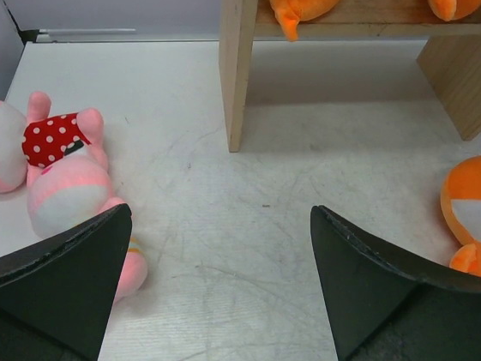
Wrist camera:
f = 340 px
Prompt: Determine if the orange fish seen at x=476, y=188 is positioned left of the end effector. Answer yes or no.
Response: No.

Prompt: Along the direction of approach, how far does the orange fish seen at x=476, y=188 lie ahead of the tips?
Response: About 15.9 cm.

